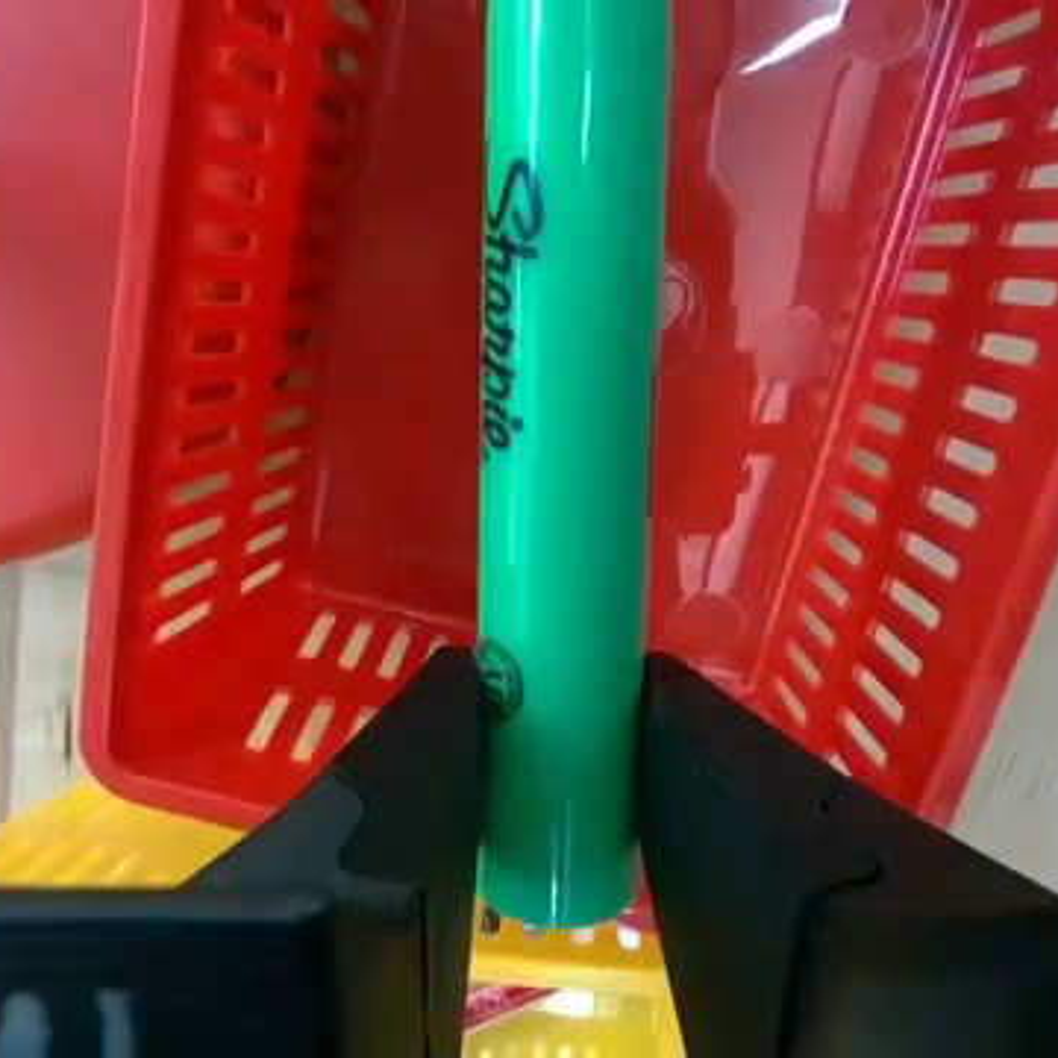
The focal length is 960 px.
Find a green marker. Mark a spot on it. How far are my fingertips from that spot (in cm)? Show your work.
Where the fingertips would meet: at (570, 703), depth ≈ 11.0 cm
Green marker: at (571, 383), depth ≈ 8.2 cm
Ahead = object depth − fingertip depth = 8.2 − 11.0 = -2.8 cm
Right of the fingertips ≈ -0.2 cm
Down from the fingertips ≈ -3.2 cm
Total distance = √(ahead² + right² + down²) = √((-2.8)² + (-0.2)² + (-3.2)²) = 4.3 cm
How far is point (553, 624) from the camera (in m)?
0.09
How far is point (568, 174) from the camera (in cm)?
7.9
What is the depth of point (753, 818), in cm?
7.1
